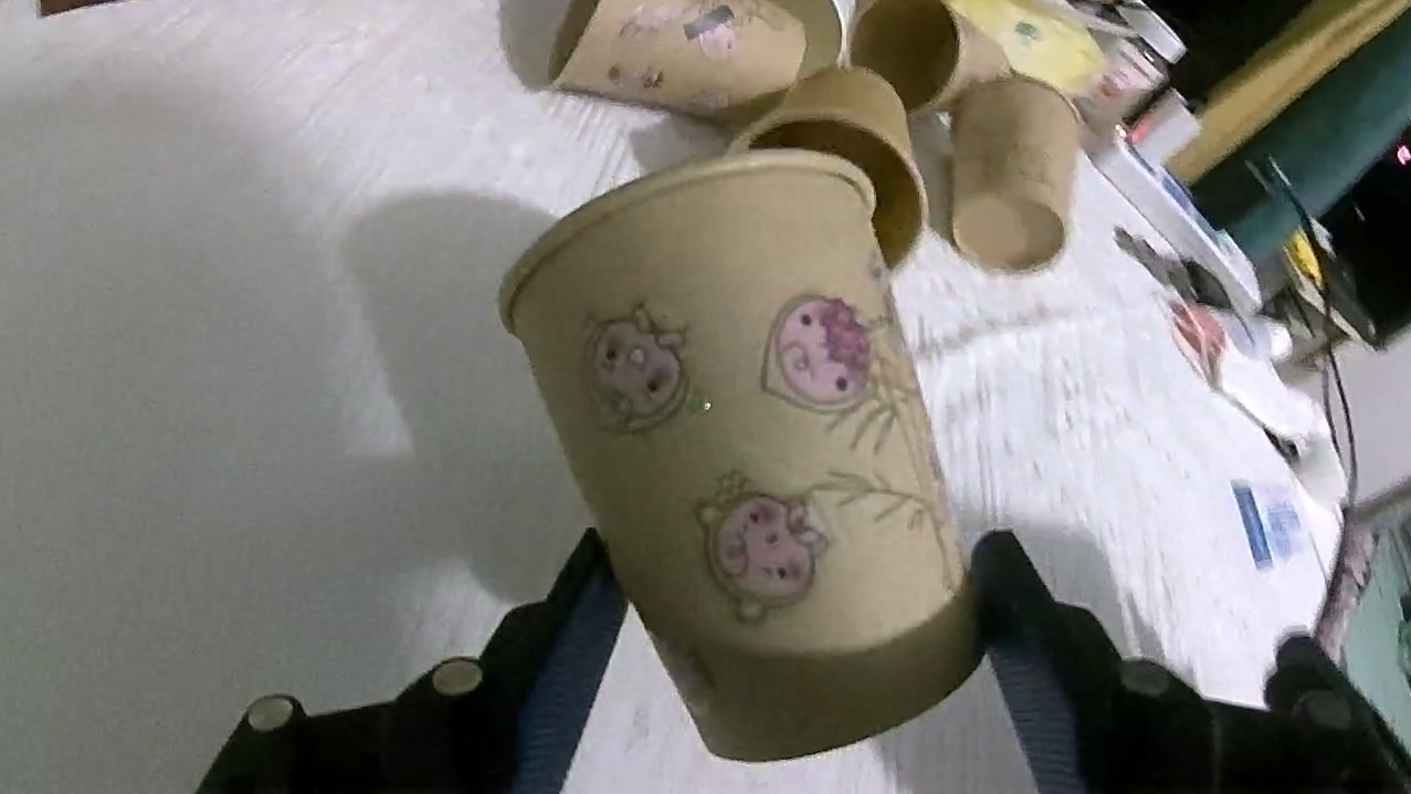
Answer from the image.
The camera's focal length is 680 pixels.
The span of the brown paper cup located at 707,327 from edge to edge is 5.2 centimeters.
